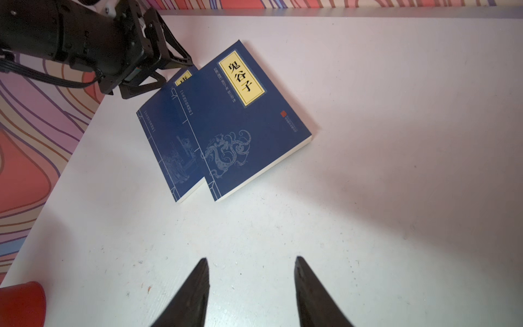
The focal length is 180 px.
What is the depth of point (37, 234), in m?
0.324
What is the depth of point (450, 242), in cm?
15.7
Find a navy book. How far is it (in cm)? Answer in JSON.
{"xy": [162, 117], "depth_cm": 29.4}
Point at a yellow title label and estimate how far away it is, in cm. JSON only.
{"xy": [249, 90], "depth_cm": 25.2}
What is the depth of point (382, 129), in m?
0.199
